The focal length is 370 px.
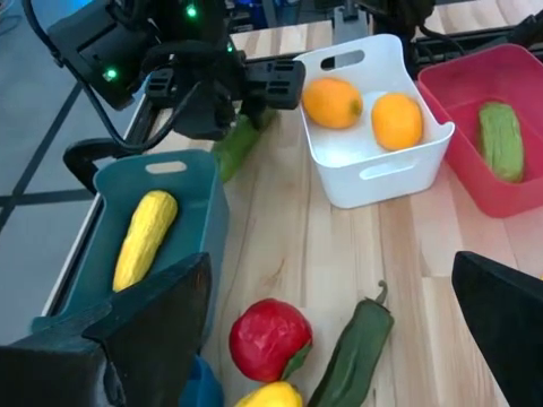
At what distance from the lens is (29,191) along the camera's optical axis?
191.3 centimetres

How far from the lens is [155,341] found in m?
0.08

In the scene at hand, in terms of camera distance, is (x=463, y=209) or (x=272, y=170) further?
(x=272, y=170)

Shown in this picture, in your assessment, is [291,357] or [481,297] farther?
[291,357]

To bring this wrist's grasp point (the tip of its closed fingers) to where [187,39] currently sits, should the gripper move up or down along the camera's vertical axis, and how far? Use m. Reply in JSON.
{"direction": "up", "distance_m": 0.163}

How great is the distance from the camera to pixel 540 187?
311 millimetres

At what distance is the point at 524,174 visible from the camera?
37.3cm

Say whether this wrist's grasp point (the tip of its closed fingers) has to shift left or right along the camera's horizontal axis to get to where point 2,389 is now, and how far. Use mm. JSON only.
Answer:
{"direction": "left", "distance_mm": 49}

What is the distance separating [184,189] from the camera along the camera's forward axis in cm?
44.1

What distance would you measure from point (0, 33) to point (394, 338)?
410.9 centimetres

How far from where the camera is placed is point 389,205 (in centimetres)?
39.4

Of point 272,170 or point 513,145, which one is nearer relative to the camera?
point 513,145

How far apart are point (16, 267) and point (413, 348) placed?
1.79 m

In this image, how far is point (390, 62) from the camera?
46.2 cm

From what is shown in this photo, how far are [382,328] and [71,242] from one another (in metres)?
1.64

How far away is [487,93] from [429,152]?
0.19 m

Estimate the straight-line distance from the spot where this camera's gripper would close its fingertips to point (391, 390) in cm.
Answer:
23.9

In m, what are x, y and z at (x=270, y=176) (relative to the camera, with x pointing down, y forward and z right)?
(-0.033, 0.459, 0.000)

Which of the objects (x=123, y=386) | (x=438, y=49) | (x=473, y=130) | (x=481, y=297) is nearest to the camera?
(x=123, y=386)

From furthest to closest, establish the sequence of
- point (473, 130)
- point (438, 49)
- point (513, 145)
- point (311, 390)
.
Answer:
point (438, 49), point (473, 130), point (513, 145), point (311, 390)

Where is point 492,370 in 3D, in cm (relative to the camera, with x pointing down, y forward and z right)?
(4.1, 8.5, 5.4)

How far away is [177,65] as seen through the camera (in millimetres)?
335

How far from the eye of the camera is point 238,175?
0.47m

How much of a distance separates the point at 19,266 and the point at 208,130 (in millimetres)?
1647

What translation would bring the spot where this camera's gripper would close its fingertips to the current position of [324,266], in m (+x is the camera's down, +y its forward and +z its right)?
(0.044, 0.262, 0.036)

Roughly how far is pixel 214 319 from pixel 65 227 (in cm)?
158.1

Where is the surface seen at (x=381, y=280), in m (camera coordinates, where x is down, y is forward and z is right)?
(0.075, 0.344, 0.106)
